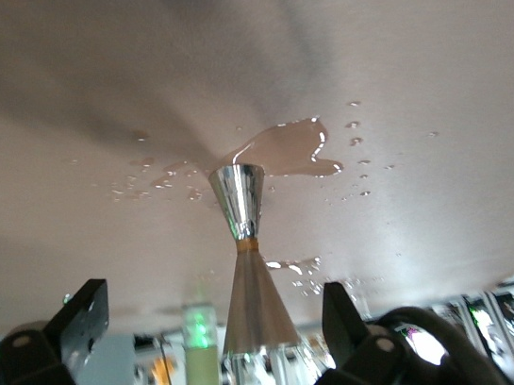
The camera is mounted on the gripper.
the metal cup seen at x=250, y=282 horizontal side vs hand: Right.
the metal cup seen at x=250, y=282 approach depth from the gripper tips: 6 centimetres.
